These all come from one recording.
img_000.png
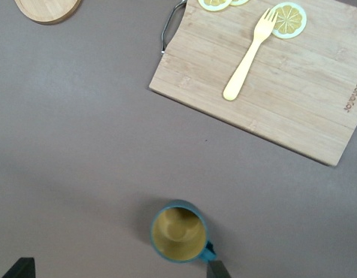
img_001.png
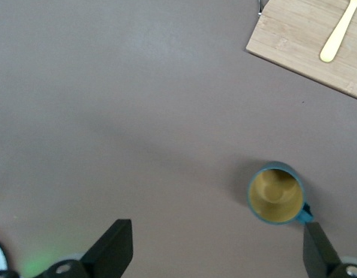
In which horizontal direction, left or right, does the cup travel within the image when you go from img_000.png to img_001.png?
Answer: right
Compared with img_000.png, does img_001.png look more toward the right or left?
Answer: left
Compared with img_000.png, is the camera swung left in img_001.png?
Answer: yes
